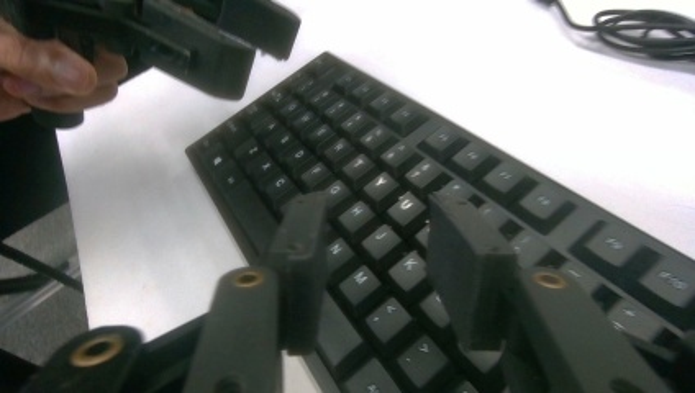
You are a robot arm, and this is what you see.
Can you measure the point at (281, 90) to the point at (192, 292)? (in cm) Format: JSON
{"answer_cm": 14.4}
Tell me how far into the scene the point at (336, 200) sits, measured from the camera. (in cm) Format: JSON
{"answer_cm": 17.7}
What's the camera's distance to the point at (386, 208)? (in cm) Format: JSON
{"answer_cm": 17.0}
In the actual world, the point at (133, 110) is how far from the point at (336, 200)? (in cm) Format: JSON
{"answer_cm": 26.3}
